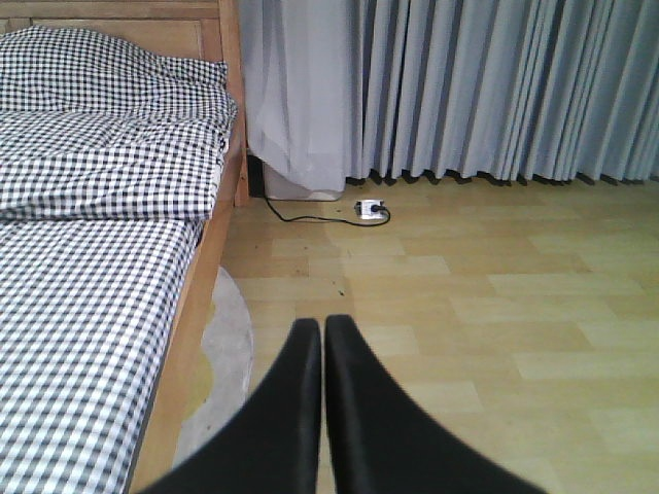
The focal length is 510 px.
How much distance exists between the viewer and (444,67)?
7.021ft

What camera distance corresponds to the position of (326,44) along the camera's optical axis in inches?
76.28

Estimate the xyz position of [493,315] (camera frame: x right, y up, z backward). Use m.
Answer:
(0.535, -0.277, -1.569)

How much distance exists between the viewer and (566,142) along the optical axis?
2.268m

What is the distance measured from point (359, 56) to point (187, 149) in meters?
1.111

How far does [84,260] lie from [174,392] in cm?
28.5

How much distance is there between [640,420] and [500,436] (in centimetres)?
35.9

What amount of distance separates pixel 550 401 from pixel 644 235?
107.0cm

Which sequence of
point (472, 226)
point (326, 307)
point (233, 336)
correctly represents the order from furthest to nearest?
point (472, 226)
point (326, 307)
point (233, 336)

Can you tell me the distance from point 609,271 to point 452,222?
567 mm

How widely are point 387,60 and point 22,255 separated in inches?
63.41

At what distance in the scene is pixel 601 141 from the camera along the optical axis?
228.5 cm

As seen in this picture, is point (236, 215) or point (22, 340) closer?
point (22, 340)

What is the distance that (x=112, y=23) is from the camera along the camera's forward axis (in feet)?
5.791

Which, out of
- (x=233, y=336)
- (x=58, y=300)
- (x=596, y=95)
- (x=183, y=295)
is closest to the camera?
(x=58, y=300)

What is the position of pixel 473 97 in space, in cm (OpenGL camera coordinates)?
(66.6, 55.1, -221.2)

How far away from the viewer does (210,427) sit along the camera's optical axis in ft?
3.873

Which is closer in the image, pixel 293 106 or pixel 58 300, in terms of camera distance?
pixel 58 300

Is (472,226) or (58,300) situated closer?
(58,300)

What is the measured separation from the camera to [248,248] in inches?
73.38

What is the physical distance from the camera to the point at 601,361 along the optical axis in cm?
141.1

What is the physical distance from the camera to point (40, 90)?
1521 millimetres

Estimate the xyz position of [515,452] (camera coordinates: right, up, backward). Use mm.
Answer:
(443, -513, -1160)
